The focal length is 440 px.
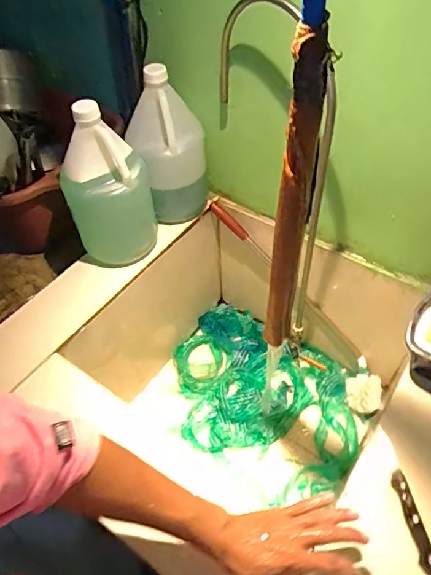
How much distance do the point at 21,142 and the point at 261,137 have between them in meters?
0.48

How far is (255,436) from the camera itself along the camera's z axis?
1.02 m

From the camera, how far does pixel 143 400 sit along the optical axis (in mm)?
1128

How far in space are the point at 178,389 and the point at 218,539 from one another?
63.3 centimetres

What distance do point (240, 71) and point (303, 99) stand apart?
37.0 centimetres

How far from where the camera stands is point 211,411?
3.506 feet

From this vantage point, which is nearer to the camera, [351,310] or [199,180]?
[199,180]

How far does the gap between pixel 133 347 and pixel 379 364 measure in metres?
0.62

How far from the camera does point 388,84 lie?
0.64 metres

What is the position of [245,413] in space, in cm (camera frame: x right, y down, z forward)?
(7.4, 30.4, 107.5)

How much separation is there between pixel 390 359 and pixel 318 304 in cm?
24.4

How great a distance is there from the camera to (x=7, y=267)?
3.207 ft

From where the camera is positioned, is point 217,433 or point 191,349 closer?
point 217,433

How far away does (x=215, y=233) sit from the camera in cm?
107.2

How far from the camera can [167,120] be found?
0.81 meters

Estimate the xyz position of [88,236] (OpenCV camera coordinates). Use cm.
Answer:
(-25.2, -10.0, 88.0)

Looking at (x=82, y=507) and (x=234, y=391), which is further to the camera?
(x=234, y=391)

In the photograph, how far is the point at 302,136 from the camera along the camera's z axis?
481 mm

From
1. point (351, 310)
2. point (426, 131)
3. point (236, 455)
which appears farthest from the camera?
point (351, 310)

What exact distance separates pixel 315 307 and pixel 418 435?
0.39m

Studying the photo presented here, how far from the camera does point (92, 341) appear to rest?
1.10 meters

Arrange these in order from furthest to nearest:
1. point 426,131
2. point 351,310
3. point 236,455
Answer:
1. point 351,310
2. point 236,455
3. point 426,131

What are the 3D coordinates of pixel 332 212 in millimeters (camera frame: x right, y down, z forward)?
(220, -140, 836)
